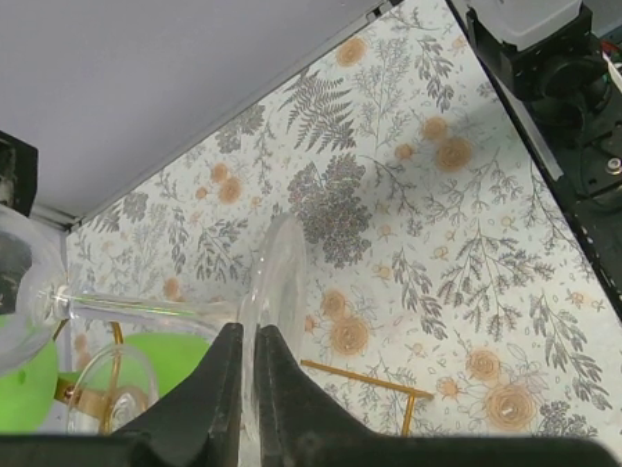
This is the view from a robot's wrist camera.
What distance separates the point at <431, 373> from the camera, in millimeters? Just the number. -> 522
Who's closer to the camera, the point at <499, 32> or the point at <207, 118>? -> point at <499, 32>
From the camera's point of view, is the point at <467, 291> or the point at <504, 51> farther away? -> point at <467, 291>
Need depth of the point at <567, 383> from the camera. Report lengths in millimeters. Just the number. -> 462
Find the depth of the point at <212, 439>. Report lengths in millimeters. Just the number. -> 71
